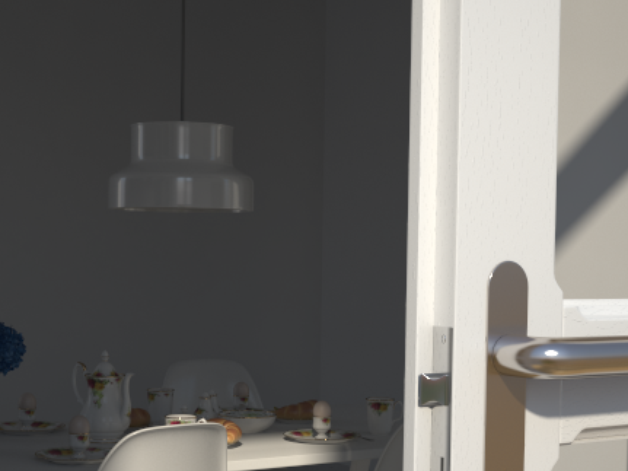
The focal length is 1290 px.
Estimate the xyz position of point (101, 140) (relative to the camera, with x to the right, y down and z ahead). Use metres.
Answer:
(-1.06, -0.47, 6.45)

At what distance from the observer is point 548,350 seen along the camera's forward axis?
0.94 meters

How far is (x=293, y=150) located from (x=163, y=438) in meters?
4.67

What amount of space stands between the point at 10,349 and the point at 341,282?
4.17 m

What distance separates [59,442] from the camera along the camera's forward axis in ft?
10.4

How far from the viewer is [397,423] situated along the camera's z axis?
3.67 m

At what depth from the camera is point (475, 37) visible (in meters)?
0.96

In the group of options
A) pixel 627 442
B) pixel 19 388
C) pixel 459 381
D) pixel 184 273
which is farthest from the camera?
pixel 184 273

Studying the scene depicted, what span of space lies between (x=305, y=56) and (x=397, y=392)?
1.93 metres

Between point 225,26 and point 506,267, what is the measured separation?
6023 mm

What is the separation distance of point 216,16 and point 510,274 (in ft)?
19.7

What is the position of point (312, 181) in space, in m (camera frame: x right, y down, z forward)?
(-0.01, -0.30, 7.18)

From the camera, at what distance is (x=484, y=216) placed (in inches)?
38.1

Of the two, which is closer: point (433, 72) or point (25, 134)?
point (433, 72)

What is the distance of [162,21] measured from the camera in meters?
6.65

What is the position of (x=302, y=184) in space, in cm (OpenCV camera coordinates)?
(-7, -28, 714)

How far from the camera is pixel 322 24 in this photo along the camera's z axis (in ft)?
23.7

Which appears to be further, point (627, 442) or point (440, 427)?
point (627, 442)

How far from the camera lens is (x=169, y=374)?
4.04 m

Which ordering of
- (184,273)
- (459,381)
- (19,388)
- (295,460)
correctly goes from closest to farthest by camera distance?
(459,381) < (295,460) < (19,388) < (184,273)

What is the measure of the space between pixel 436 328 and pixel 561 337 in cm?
9

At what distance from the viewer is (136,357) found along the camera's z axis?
6553 millimetres
